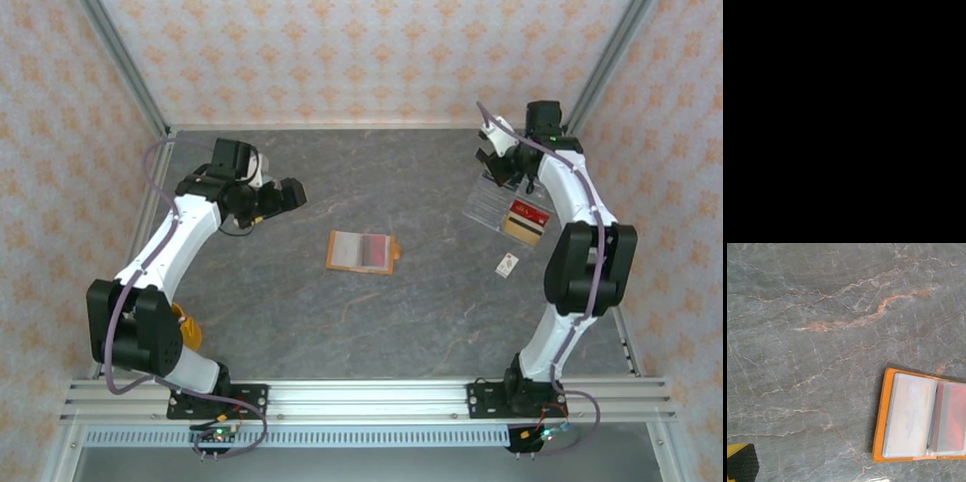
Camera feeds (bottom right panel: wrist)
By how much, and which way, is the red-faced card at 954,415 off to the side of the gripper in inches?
right by 4.0 inches
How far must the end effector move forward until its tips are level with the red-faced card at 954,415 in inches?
7.4 inches
